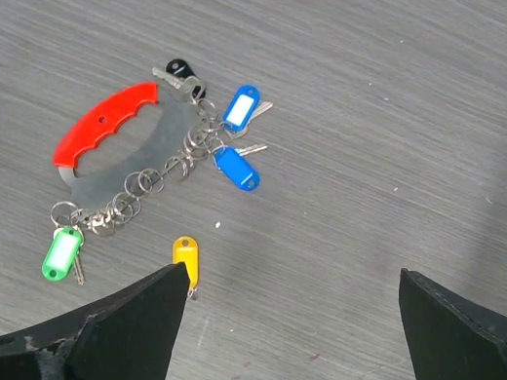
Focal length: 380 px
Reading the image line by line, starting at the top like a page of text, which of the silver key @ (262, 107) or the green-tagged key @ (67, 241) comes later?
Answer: The green-tagged key
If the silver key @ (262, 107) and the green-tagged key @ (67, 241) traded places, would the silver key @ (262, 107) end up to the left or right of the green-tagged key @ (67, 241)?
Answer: Left
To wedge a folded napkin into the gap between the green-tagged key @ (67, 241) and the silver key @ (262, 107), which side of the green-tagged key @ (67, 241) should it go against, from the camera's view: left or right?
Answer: Right
